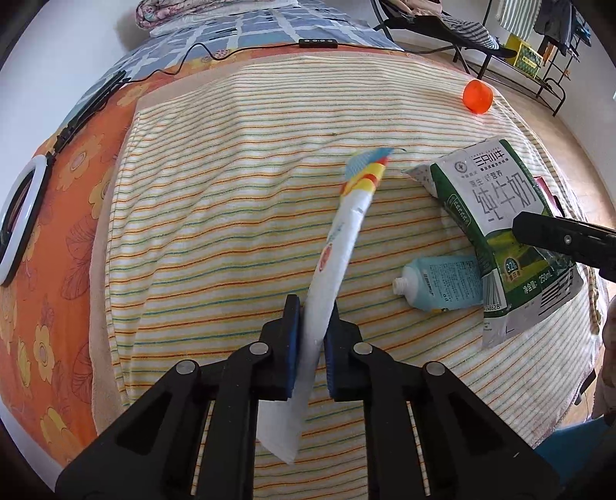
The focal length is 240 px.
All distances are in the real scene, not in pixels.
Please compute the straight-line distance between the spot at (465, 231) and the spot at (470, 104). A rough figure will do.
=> 23 cm.
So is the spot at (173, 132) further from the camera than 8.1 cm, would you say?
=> Yep.
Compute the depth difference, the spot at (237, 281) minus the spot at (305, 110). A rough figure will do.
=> -6 cm.
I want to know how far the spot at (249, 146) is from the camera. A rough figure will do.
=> 17 cm.
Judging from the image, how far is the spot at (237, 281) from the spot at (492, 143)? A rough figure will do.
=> 20 cm.
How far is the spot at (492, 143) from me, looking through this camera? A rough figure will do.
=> 13 cm.
